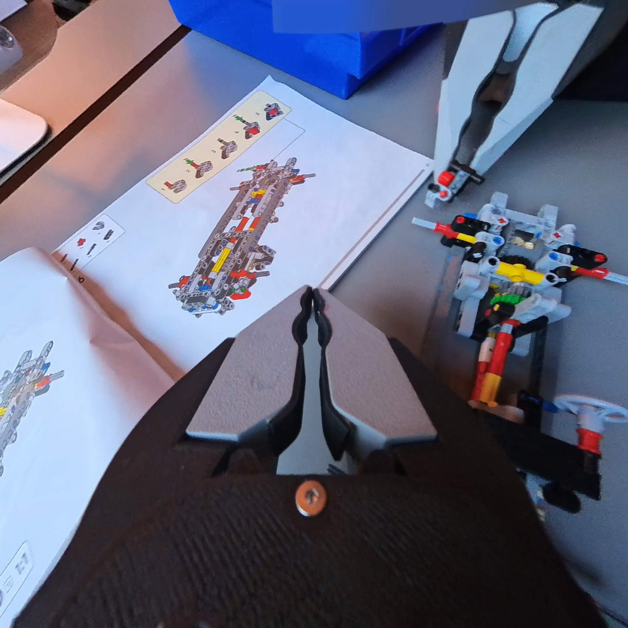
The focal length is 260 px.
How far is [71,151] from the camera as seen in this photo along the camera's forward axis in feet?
0.832

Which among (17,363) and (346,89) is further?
(346,89)

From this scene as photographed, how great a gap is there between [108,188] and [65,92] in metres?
0.173

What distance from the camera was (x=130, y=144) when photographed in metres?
0.252

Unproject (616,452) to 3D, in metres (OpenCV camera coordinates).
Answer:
(0.163, 0.075, 0.142)

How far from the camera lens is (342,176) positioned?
0.724 feet

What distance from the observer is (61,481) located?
13.2 centimetres

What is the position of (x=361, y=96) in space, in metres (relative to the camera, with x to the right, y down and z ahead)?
(0.047, -0.214, 0.259)

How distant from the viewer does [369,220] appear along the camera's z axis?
203 mm

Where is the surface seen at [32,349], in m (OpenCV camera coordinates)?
(-0.173, 0.022, 0.162)

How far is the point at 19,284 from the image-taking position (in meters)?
0.182

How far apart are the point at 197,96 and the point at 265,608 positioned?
0.374 metres

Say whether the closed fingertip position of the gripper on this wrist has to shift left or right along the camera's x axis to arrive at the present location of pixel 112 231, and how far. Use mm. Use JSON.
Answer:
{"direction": "left", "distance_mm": 162}

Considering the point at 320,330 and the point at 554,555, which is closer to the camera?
the point at 554,555

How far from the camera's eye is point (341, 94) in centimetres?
25.5

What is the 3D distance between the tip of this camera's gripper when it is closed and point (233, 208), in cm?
11.5

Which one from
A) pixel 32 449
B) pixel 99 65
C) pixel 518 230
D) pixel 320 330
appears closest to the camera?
pixel 320 330

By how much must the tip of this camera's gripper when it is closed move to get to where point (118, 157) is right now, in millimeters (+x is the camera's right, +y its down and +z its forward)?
(-182, -131, 94)

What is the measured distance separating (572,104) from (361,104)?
7.45 inches

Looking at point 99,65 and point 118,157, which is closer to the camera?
point 118,157

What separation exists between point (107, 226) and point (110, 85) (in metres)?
0.204

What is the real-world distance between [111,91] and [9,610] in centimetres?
41.7

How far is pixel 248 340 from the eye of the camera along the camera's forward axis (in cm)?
9.5

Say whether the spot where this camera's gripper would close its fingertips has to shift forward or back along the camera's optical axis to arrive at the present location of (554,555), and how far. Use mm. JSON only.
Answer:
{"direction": "back", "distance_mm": 106}

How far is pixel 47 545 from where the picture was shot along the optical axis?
0.404 feet

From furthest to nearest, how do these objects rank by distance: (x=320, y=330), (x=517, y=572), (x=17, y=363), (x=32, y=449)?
1. (x=17, y=363)
2. (x=32, y=449)
3. (x=320, y=330)
4. (x=517, y=572)

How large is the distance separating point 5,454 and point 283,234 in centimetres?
20.7
